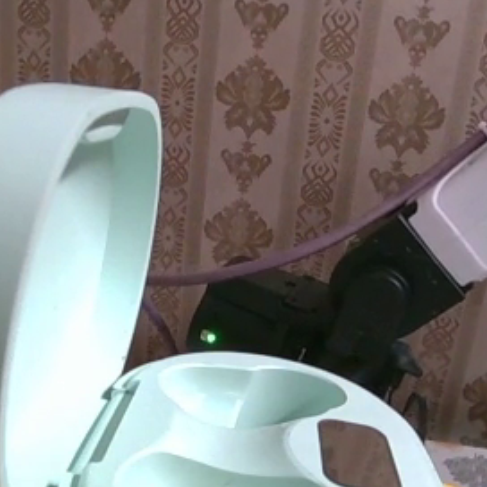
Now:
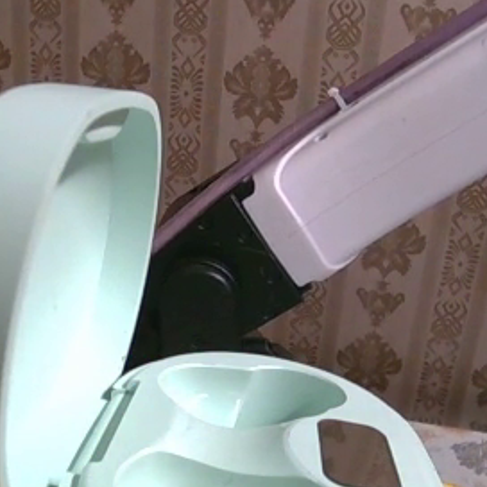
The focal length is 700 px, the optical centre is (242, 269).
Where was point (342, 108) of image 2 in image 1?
moved
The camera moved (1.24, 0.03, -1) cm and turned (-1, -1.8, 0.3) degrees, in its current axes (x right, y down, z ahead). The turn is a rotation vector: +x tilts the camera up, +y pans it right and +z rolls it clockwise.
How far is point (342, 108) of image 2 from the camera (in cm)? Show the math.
Match in image 1: it moved, so can't triangulate
Depth by eye ≈ 29.3 cm
